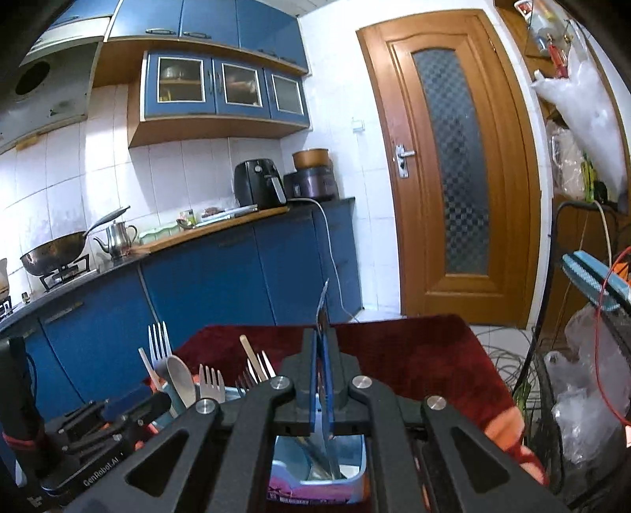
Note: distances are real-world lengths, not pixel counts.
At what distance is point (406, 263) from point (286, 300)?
0.716 meters

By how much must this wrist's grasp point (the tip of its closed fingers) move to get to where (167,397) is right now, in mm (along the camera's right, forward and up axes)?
(-124, 23, -65)

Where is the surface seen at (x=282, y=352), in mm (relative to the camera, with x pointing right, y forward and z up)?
(-57, 396, -134)

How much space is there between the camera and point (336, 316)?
56.72 inches

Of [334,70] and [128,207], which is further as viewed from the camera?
[334,70]

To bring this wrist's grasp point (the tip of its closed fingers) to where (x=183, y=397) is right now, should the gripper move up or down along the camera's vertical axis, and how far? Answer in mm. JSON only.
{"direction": "down", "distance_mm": 83}

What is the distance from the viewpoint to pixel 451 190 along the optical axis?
105.1 cm

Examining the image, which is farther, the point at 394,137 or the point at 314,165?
the point at 314,165

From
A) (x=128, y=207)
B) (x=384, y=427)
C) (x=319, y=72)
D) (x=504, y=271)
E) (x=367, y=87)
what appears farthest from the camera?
(x=319, y=72)

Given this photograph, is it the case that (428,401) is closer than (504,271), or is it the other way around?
(428,401)

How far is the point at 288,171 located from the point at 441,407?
1814 millimetres

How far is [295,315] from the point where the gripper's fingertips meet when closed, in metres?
1.038

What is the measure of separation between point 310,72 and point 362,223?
1.155 metres

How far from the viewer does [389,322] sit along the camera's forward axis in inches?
16.97

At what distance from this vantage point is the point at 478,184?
0.967 m

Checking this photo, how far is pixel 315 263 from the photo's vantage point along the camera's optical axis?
4.072ft

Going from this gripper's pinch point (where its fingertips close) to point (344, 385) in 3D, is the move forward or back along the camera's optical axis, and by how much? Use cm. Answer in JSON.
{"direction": "back", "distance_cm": 5.0}

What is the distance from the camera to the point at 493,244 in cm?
102.1

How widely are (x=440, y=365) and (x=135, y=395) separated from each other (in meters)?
0.369

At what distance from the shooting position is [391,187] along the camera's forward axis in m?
1.247

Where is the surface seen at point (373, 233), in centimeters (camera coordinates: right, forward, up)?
(35.9, 147.3, 25.2)

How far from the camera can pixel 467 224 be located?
1.071m

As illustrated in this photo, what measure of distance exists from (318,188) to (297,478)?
4.479ft

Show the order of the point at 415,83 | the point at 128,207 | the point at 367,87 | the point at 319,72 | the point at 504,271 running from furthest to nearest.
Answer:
1. the point at 319,72
2. the point at 367,87
3. the point at 504,271
4. the point at 415,83
5. the point at 128,207

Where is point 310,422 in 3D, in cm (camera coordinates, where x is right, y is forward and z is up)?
(-0.2, 6.8, -4.8)

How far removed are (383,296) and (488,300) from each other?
0.703 meters

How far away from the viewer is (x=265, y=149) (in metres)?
1.514
